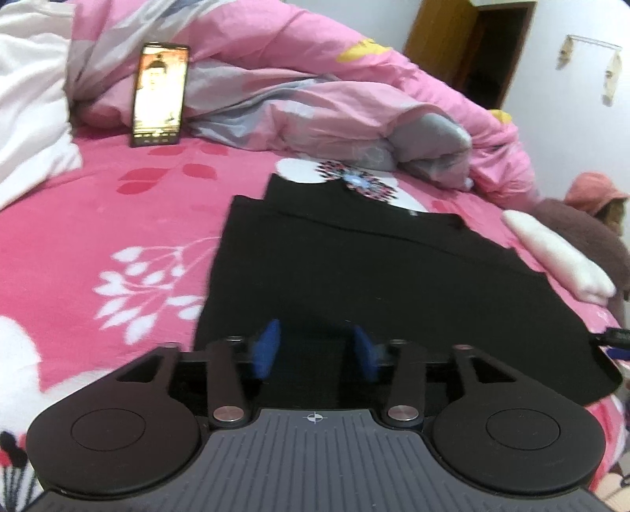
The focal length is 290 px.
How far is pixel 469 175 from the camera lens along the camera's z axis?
671 mm

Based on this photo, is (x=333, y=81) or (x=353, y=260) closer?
(x=353, y=260)

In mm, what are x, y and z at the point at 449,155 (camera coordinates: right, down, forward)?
(253, -196, 491)

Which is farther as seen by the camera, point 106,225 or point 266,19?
point 266,19

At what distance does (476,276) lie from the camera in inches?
11.14

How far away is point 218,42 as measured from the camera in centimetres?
31.9

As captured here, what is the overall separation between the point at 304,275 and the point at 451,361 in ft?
0.415

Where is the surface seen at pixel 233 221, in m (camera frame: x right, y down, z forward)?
(-0.065, -0.031, 0.230)

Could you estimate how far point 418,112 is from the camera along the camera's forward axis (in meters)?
0.436

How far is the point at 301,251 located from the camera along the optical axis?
0.223 m

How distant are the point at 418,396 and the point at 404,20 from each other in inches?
107.22

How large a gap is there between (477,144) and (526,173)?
0.184 m

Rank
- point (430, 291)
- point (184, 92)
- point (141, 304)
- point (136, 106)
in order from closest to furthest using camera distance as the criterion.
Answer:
point (141, 304) → point (430, 291) → point (136, 106) → point (184, 92)

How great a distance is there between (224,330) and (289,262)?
0.258 feet

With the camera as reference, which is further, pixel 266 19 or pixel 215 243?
pixel 266 19

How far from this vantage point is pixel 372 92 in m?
0.418

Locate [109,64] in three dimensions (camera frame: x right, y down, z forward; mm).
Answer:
(-277, -262, 256)

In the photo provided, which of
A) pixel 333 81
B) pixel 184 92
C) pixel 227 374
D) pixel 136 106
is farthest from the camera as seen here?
pixel 333 81

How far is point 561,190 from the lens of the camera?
113.7 centimetres

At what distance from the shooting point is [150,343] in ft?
0.397

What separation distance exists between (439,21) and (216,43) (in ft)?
7.564

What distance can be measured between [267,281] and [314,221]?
104mm

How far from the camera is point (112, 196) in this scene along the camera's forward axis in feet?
0.693
